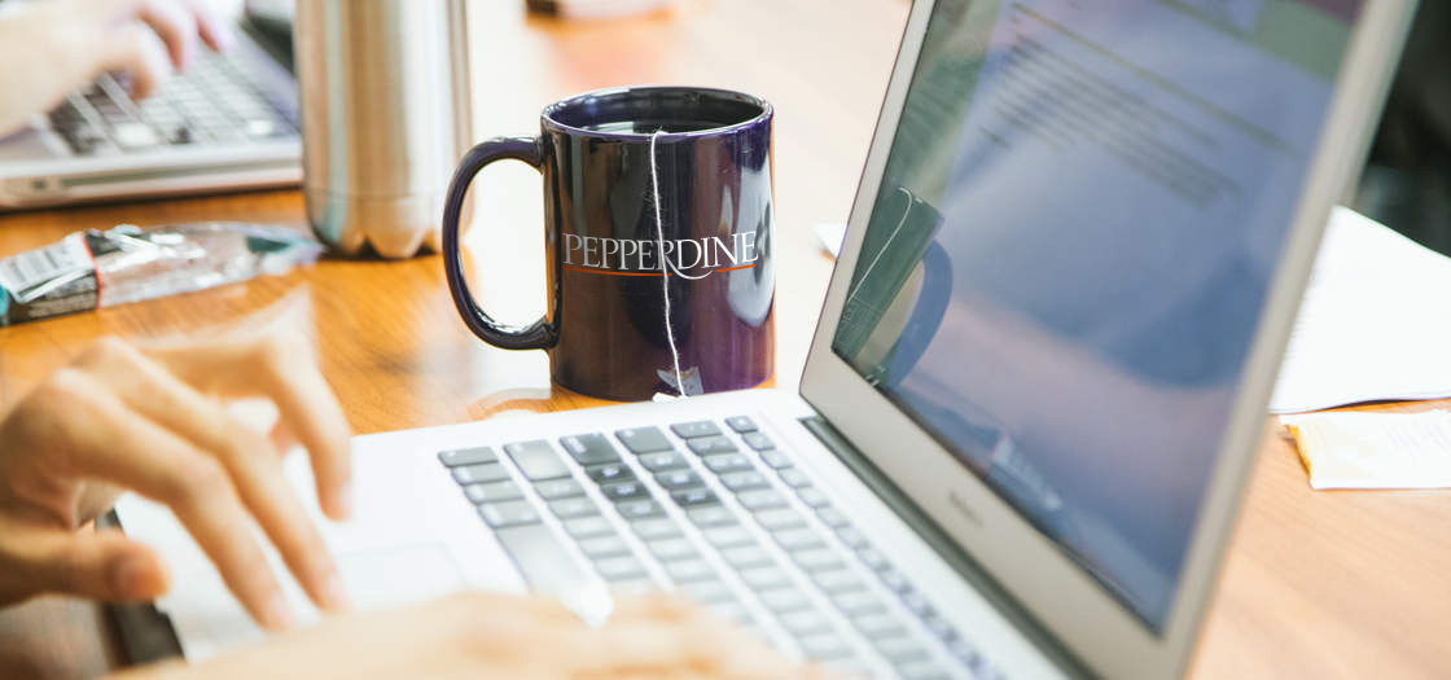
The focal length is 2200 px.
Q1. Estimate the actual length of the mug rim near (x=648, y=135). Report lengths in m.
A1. 0.078 m.

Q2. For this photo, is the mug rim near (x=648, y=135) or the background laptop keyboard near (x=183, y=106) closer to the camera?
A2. The mug rim.

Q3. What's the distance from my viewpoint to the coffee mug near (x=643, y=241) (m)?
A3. 0.726 m.

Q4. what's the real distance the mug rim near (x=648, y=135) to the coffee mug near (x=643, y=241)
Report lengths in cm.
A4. 3.6 cm.

